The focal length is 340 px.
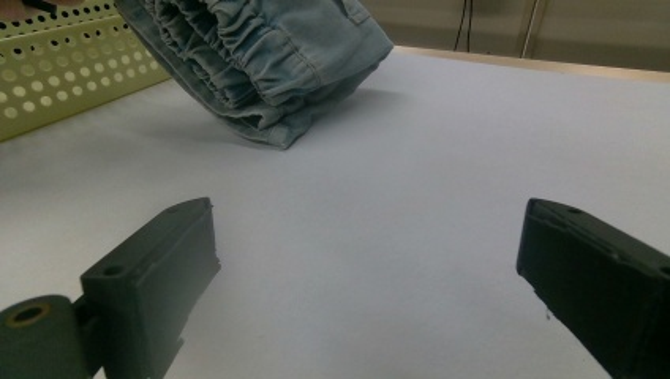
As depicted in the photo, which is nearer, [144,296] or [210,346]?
[144,296]

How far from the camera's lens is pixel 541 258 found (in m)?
0.088

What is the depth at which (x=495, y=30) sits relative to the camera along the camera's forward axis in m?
1.308

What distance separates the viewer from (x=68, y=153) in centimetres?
29.3

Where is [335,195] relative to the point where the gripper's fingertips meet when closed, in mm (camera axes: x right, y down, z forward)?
(-8, -3, 116)

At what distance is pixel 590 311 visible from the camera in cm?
7.4

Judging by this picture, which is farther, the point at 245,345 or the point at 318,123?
the point at 318,123

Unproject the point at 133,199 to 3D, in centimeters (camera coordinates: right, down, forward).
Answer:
(-13.9, 0.7, 23.7)

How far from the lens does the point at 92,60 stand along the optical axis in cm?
35.5

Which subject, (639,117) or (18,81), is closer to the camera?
(639,117)

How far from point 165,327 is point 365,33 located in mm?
265

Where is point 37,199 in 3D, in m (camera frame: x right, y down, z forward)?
(-0.212, 0.008, 0.243)

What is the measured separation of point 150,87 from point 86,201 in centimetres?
22.1

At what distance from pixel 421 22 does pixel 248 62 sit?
1.347 metres

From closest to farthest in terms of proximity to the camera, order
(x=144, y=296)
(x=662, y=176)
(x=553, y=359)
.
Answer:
(x=144, y=296) < (x=553, y=359) < (x=662, y=176)

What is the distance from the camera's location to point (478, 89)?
1.131ft

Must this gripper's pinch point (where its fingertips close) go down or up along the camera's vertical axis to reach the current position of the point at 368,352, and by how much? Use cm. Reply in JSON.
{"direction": "down", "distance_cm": 6.2}

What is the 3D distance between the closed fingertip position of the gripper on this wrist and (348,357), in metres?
0.071

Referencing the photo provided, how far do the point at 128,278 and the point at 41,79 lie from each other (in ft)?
1.247

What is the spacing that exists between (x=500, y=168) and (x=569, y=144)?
0.066m

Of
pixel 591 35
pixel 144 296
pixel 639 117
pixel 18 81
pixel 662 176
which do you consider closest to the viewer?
pixel 144 296

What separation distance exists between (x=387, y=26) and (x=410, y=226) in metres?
1.467

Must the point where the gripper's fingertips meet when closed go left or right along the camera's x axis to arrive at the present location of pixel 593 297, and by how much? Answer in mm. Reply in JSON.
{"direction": "right", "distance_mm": 46}

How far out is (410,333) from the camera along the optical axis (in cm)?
14.9

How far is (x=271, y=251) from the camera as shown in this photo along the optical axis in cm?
19.2

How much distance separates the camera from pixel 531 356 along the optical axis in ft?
0.451

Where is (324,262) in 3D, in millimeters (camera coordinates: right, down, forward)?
(-5, 39, 183)
